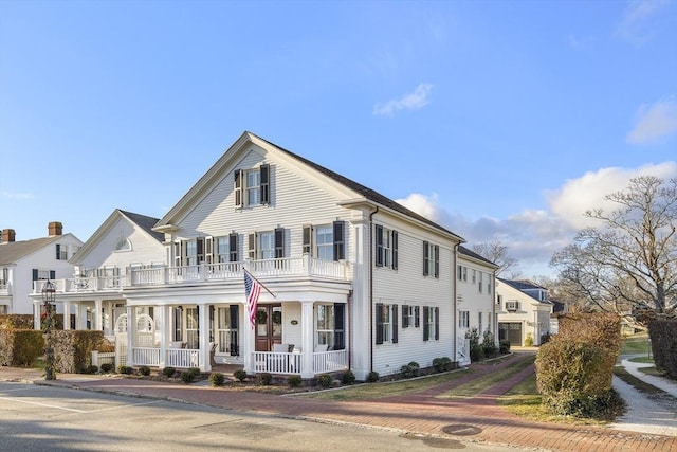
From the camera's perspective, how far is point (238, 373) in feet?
65.0

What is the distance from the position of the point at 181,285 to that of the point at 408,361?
10215 mm

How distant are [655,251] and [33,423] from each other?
96.1 ft

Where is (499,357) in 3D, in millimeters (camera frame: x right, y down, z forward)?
(10757, 8746, 38312)

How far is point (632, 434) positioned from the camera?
1161 centimetres

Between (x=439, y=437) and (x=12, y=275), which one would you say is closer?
(x=439, y=437)

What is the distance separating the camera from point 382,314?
74.7 ft

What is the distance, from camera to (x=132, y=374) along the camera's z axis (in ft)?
76.3

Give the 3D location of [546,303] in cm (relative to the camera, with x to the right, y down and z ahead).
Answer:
(2081, 773, 5753)

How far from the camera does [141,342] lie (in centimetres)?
3003

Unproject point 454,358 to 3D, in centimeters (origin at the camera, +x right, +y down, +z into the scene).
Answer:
(612, 698, 3034)

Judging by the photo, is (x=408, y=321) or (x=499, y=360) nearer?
(x=408, y=321)

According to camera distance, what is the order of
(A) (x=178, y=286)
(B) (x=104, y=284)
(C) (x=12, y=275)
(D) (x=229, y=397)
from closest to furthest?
1. (D) (x=229, y=397)
2. (A) (x=178, y=286)
3. (B) (x=104, y=284)
4. (C) (x=12, y=275)

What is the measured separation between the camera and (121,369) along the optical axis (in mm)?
23312

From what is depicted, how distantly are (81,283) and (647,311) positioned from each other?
102ft

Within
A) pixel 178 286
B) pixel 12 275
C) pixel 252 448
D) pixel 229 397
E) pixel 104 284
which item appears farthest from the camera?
pixel 12 275

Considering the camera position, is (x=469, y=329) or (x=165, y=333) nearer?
(x=165, y=333)

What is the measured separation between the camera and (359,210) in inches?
853

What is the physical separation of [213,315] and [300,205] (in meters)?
6.48

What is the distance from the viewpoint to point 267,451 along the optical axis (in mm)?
10289

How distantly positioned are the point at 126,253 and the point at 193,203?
37.2 ft

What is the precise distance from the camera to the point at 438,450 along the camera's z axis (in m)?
10.6

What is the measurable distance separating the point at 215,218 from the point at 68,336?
7.86 meters
